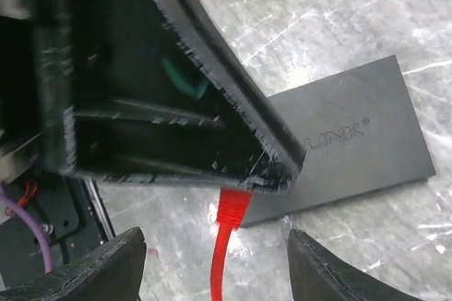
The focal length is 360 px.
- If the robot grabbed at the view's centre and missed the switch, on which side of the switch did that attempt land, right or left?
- Left.
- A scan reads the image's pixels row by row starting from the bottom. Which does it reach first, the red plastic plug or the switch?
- The red plastic plug.
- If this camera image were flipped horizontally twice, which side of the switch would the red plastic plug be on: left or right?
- Left.
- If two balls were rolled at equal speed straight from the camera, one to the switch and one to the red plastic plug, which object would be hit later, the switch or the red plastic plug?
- The switch.
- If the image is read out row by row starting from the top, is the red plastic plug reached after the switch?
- Yes.
